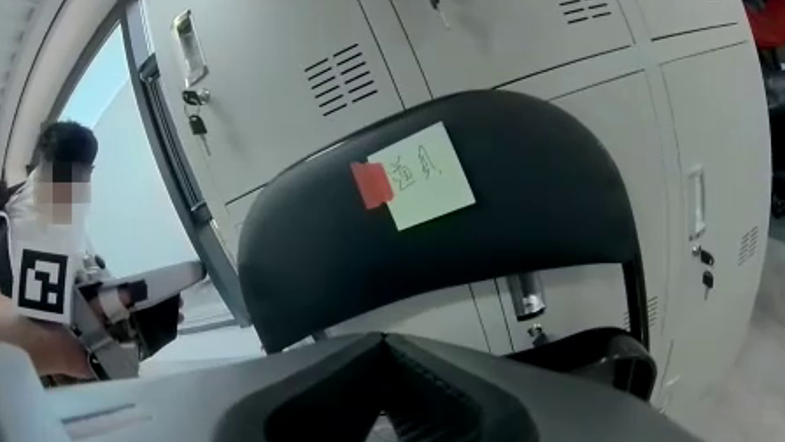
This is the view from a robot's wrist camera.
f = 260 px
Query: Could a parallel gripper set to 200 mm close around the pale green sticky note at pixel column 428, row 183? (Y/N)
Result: Y.
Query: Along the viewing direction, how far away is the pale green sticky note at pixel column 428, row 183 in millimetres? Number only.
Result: 231
